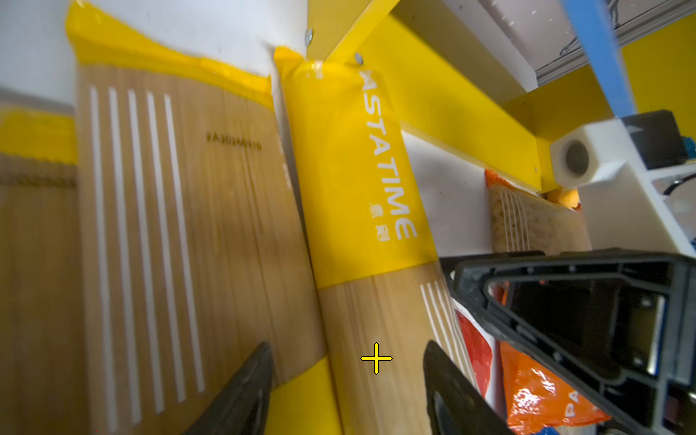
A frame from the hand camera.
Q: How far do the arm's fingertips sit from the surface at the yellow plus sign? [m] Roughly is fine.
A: 0.03 metres
